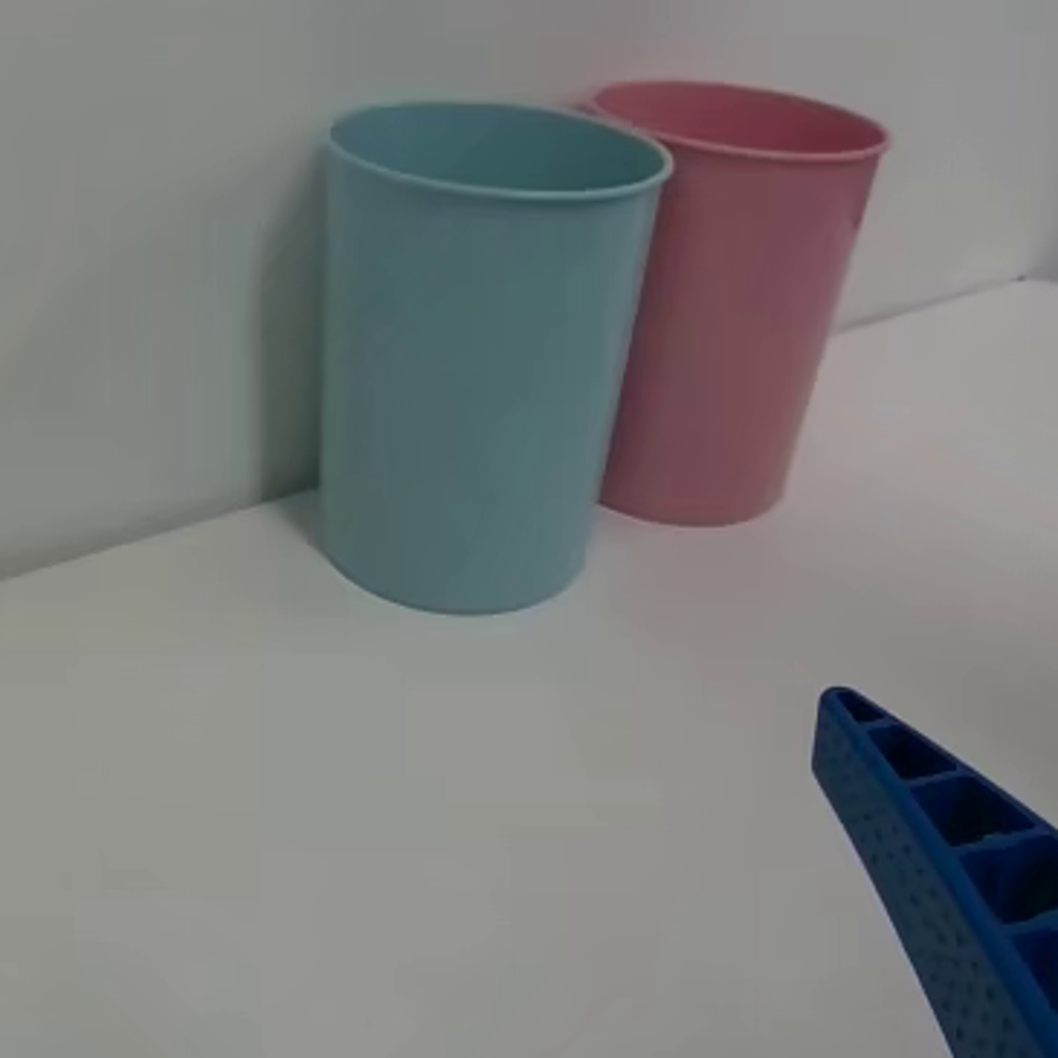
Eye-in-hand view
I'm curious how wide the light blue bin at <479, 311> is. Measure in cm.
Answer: My estimate is 14.3 cm.
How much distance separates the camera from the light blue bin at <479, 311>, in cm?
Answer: That's 49.5 cm.
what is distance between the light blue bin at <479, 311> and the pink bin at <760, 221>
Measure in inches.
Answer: About 6.8 in.
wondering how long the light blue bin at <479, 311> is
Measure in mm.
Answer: Somewhere around 265 mm.
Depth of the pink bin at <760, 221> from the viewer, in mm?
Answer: 571 mm or so.
